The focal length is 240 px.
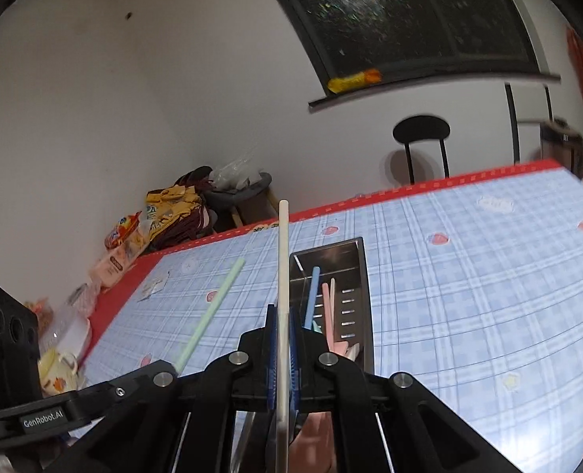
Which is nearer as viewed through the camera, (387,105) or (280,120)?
(387,105)

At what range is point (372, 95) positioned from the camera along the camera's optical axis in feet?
3.059

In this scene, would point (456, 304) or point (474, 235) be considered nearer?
point (456, 304)

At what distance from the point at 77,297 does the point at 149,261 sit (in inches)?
10.66

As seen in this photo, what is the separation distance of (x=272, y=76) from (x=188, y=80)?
0.476 meters

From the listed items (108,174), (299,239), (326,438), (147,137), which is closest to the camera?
(326,438)

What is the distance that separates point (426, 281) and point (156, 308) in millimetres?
468

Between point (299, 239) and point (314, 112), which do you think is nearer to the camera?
point (299, 239)

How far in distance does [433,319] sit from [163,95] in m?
1.537

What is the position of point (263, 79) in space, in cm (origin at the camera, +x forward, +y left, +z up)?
(99.4, 12.7, 75.8)

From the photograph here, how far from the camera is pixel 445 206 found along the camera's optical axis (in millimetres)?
334

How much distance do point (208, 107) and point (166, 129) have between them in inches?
11.34

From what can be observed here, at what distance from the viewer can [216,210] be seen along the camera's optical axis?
1.032 m

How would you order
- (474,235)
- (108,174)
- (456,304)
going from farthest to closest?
(108,174)
(474,235)
(456,304)

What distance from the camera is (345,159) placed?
44.58 inches

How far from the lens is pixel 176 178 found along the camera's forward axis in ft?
3.929

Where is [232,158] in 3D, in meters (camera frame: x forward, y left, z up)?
(1.243, 0.316, 0.424)

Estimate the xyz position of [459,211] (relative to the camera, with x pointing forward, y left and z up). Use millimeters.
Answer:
(309, -259, 41)

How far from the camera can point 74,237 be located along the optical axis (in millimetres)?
632

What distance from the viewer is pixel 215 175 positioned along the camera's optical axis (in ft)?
3.616

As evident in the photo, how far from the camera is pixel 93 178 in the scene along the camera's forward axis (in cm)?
73.7

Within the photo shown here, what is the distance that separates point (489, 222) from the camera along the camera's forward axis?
0.857ft

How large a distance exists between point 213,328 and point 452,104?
1.269 m
